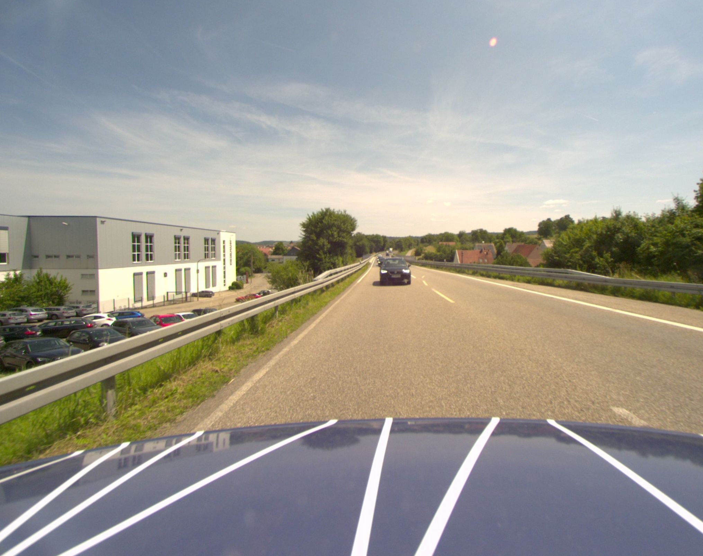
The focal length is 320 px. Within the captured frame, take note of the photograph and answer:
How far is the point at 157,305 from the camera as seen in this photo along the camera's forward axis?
56.8 m

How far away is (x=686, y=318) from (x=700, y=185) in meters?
14.3

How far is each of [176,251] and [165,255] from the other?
3363 mm

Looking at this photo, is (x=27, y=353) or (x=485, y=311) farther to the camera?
(x=27, y=353)

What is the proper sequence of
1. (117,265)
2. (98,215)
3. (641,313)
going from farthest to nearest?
(117,265) > (98,215) > (641,313)

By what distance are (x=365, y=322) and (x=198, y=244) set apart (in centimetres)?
7832

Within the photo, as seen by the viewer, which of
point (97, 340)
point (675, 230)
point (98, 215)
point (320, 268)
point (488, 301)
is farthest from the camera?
point (98, 215)

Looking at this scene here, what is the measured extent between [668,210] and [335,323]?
2188 cm

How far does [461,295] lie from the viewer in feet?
42.0

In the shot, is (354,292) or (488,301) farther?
(354,292)

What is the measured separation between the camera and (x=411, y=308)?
10179mm

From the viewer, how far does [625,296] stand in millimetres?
11061

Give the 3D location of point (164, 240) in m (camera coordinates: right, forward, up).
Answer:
(-35.77, 66.67, 7.53)

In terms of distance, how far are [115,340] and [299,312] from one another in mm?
16070

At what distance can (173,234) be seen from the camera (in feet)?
227

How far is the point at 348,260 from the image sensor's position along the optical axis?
166 ft

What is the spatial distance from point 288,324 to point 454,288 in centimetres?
1006

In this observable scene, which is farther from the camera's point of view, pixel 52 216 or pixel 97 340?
pixel 52 216

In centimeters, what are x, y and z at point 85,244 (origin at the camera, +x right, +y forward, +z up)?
(-3942, 5286, 518)

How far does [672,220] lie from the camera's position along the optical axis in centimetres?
1679

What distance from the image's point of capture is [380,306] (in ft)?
35.1

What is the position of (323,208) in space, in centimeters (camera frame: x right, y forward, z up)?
(-376, 4746, 1044)

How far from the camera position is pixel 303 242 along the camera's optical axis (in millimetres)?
51219
